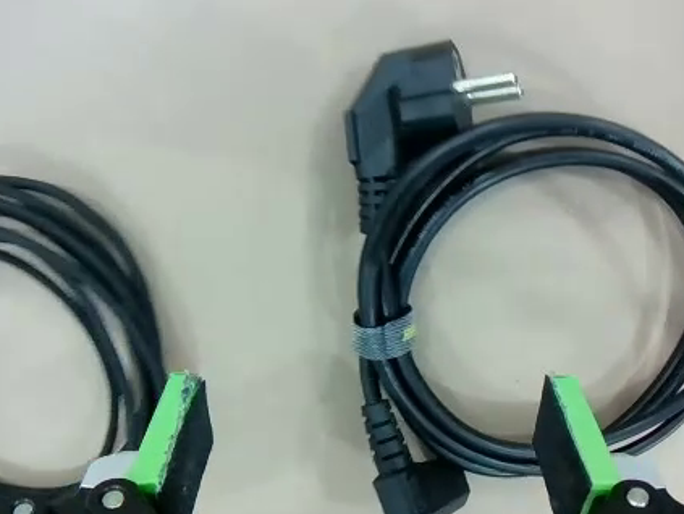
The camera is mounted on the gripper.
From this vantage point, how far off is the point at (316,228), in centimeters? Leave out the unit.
20.5
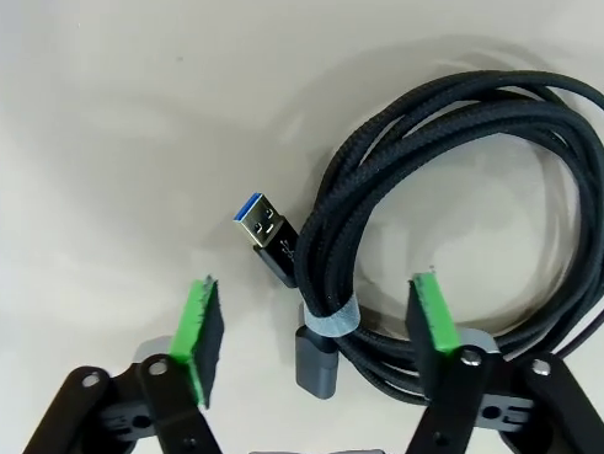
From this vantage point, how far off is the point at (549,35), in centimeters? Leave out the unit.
12.7
